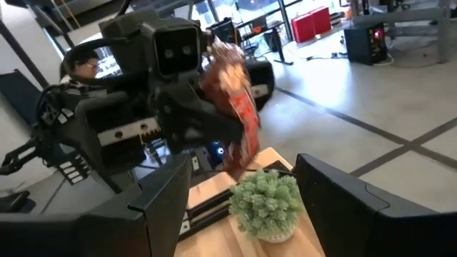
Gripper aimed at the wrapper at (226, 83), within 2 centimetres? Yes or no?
no
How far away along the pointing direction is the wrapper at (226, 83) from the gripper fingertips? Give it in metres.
0.041 metres
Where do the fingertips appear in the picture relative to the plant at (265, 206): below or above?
above
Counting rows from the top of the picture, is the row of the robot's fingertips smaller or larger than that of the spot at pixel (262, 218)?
smaller
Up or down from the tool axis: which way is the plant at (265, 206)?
down
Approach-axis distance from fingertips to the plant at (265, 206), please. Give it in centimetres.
25.5 centimetres
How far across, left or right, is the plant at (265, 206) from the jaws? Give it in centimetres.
6.0 centimetres to the right
